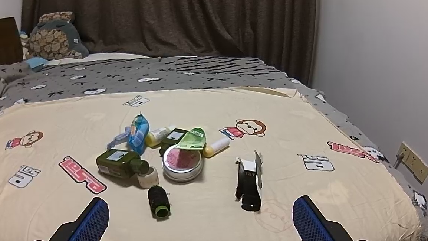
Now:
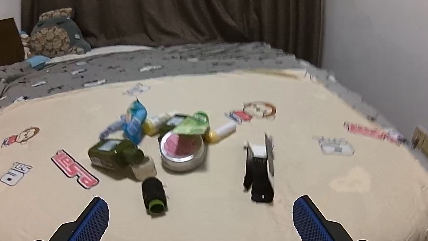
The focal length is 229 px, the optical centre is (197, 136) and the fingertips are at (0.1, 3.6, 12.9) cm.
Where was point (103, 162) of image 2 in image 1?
[111, 171]
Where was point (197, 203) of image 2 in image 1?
[196, 209]
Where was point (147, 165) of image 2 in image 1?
[151, 175]
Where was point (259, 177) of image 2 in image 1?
[249, 188]
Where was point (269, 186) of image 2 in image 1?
[258, 196]
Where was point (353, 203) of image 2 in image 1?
[331, 213]
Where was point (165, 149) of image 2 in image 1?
[168, 161]
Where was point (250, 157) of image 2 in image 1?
[241, 171]
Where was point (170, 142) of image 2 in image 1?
[172, 155]
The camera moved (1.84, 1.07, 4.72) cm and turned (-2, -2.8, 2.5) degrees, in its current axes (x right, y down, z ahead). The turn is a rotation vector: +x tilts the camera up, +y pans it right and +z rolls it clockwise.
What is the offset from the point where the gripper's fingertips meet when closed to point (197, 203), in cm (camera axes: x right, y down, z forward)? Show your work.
Same point in image 1: (196, 209)
Lens distortion: small
With the camera's turn undone = (196, 209) rotated by (2, 2.8, -2.5) degrees = (210, 200)
Parallax in x = 210 − 197 = 13 px
Pixels from centre = 210 − 197 = 13 px
Depth = (focal length × move right − pixels from centre × move ahead) ÷ parallax = (229 × 1.84 − 13 × 4.72) ÷ 13 = (421.36 − 61.36) ÷ 13 = 360 ÷ 13 = 27.7 cm
Right of the camera ≈ -0.1 cm
Down from the camera ≈ 8.4 cm
Offset = (right, down, depth) − fingertips = (-0.1, 8.4, 27.7) − (0.1, 3.6, 12.9) = (-0.2, 4.8, 14.8) cm
If I closed now, would that point be between the fingertips? no
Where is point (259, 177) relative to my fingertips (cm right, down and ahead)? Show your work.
Same point in image 1: (249, 188)
Lens distortion: small
With the camera's turn undone = (249, 188) rotated by (2, 2.8, -2.5) degrees = (263, 178)
Parallax in x = 263 − 259 = 4 px, too small to triangulate
Depth by eye ≈ 28.4 cm
Right of the camera ≈ 7.9 cm
Down from the camera ≈ 5.2 cm
Offset = (right, down, depth) − fingertips = (7.9, 5.2, 28.4) − (0.1, 3.6, 12.9) = (7.8, 1.6, 15.5) cm
If I closed now, would that point be between the fingertips? no
